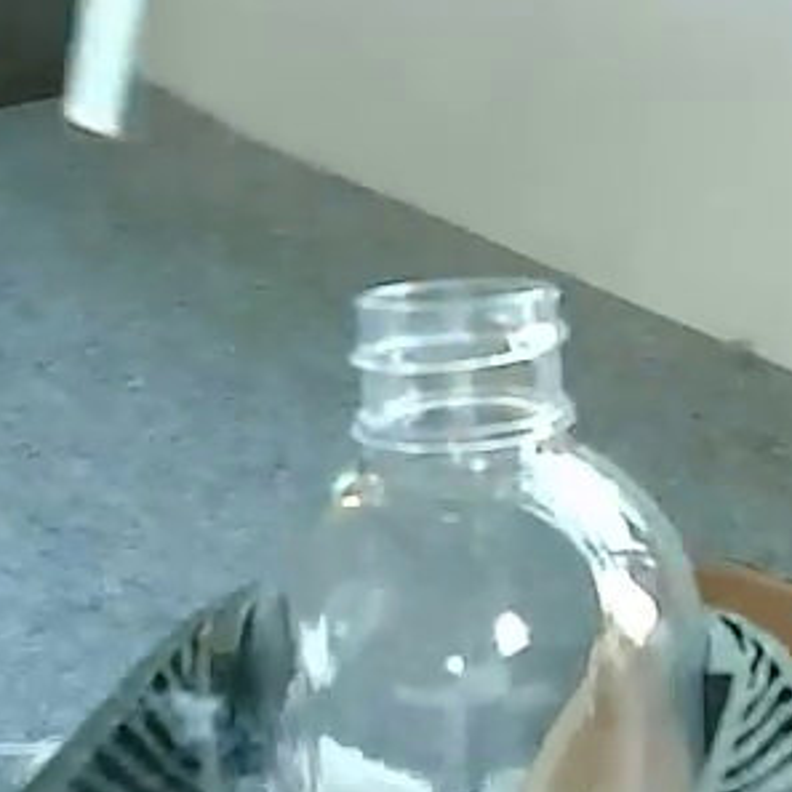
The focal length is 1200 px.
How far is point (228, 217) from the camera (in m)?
0.62
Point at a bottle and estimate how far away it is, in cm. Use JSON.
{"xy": [486, 761], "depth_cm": 10.5}
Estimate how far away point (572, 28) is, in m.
0.56
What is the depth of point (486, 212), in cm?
62.8
